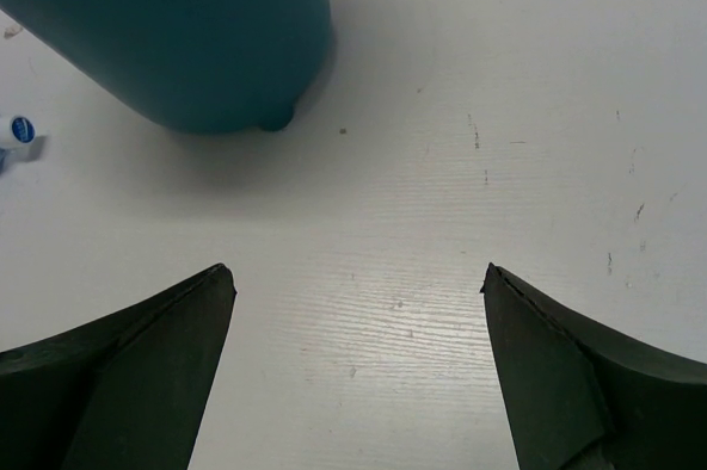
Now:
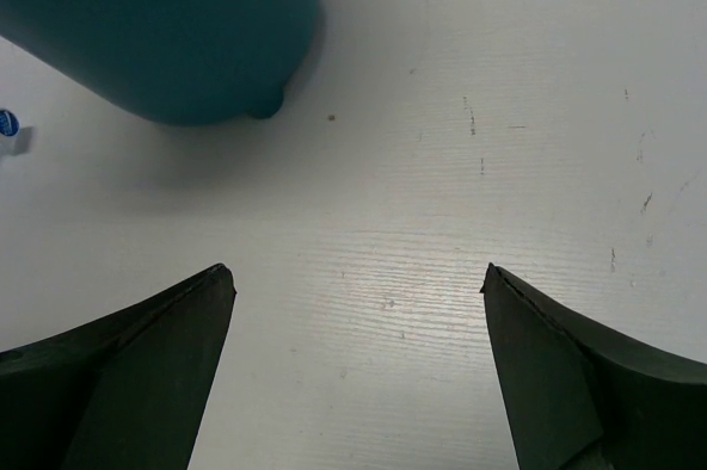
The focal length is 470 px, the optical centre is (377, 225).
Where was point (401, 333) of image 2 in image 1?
[410, 332]
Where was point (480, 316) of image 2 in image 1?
[483, 315]
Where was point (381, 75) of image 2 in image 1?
[390, 93]
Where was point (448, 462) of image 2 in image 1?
[456, 456]
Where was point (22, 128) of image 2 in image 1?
[37, 136]
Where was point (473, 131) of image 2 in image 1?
[477, 145]
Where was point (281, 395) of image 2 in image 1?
[290, 393]
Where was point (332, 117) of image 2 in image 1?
[343, 131]
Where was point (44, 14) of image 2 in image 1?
[90, 19]
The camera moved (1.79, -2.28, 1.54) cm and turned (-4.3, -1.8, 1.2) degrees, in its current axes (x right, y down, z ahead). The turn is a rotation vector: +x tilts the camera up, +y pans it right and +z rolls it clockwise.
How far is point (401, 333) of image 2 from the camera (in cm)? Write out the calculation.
Same point in image 1: (410, 332)
Lens distortion: small
With the camera's turn undone = (410, 332) rotated by (4.3, 1.8, -1.2) degrees = (426, 295)
Parallax in y = 295 − 333 = -38 px
Pixels from centre = 295 − 225 = 70 px
Depth = (focal length × move down − pixels from centre × move ahead) ÷ parallax = (470 × (-2.28) − 70 × 1.54) ÷ (-38) = (-1071.6 − 107.8) ÷ (-38) = -1179.4 ÷ (-38) = 31.0 cm
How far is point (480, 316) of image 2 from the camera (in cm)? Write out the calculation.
Same point in image 1: (483, 315)
Lens distortion: small
With the camera's turn undone = (483, 315) rotated by (4.3, 1.8, -1.2) degrees = (499, 277)
Parallax in y = 277 − 316 = -39 px
Pixels from centre = 277 − 225 = 52 px
Depth = (focal length × move down − pixels from centre × move ahead) ÷ parallax = (470 × (-2.28) − 52 × 1.54) ÷ (-39) = (-1071.6 − 80.08) ÷ (-39) = -1151.68 ÷ (-39) = 29.5 cm
